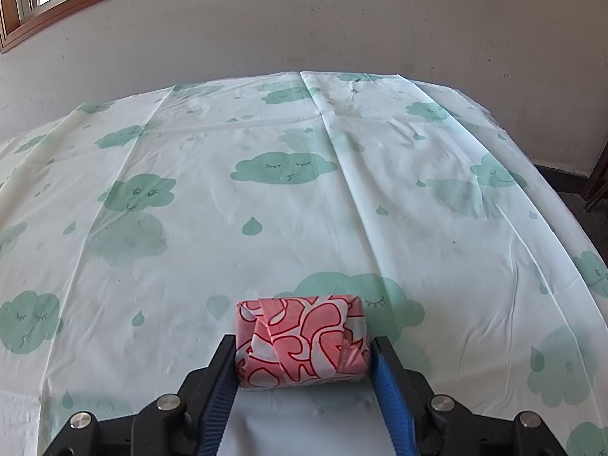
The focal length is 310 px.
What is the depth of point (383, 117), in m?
0.275
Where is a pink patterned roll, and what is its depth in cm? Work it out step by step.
Position in the image: (301, 342)
Opposite edges: (236, 344), (368, 338)
Apparent size = √((368 - 236)² + (344 - 338)²) = 132 px
Real size ≈ 4.7 cm
Depth = focal length × real size / apparent size = 310 × 4.7 / 132 = 11.0 cm
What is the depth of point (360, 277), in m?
0.153
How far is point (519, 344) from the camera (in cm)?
12.5
